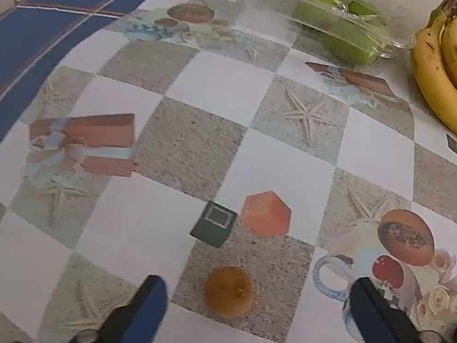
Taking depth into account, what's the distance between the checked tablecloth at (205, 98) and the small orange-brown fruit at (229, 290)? Approx. 0.137 m.
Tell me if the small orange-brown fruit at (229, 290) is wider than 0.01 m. Yes.
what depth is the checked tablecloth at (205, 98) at Approx. 0.196 m.
